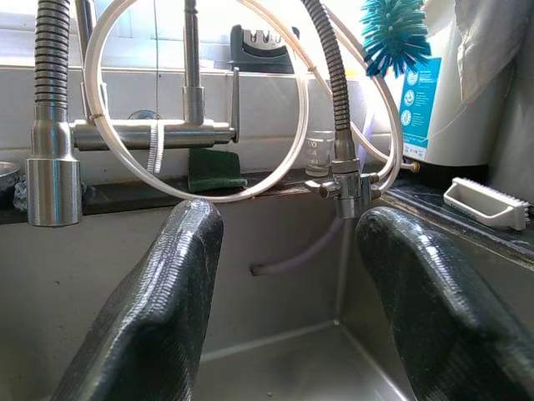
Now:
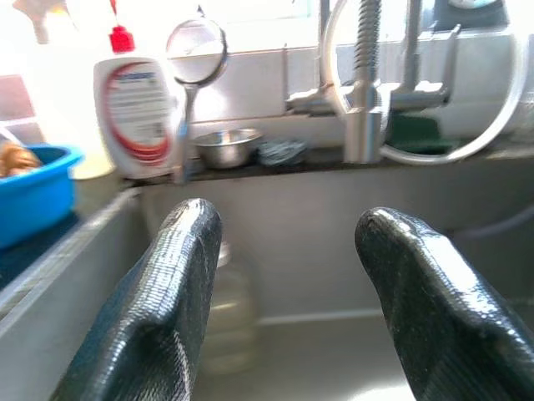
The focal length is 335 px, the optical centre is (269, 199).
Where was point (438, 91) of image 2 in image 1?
[227, 127]
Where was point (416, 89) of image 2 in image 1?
[203, 124]
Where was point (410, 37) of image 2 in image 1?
[190, 70]
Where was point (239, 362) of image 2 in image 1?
out of view
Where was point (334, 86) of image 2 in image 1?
[103, 117]
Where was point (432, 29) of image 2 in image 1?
[229, 64]
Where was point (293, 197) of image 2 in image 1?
[65, 247]
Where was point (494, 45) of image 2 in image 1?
[282, 86]
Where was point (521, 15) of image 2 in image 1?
[300, 62]
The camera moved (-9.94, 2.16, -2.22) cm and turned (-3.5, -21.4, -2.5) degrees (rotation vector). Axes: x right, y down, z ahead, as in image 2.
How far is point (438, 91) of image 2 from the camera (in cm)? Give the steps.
Same point in image 1: (227, 127)
Lens distortion: small
Without the rotation = (227, 127) rotated by (3.5, 21.4, 2.5) degrees = (358, 104)
Shift in x = 358 − 438 = -80 px
Pixels from centre = 358 − 269 = 89 px
Depth = (focal length × move right − pixels from centre × move ahead) / shift = (335 × (-9.94) − 89 × (-2.22)) / (-80) = (-3329.9 − (-197.58)) / (-80) = -3132.32 / (-80) = 39.2 cm
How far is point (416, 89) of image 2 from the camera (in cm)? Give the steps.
Same point in image 1: (203, 124)
Lens distortion: small
Without the rotation = (203, 124) rotated by (3.5, 21.4, 2.5) degrees = (333, 102)
Shift in x = 333 − 416 = -83 px
Pixels from centre = 333 − 269 = 64 px
Depth = (focal length × move right − pixels from centre × move ahead) / shift = (335 × (-9.94) − 64 × (-2.22)) / (-83) = (-3329.9 − (-142.08)) / (-83) = -3187.82 / (-83) = 38.4 cm
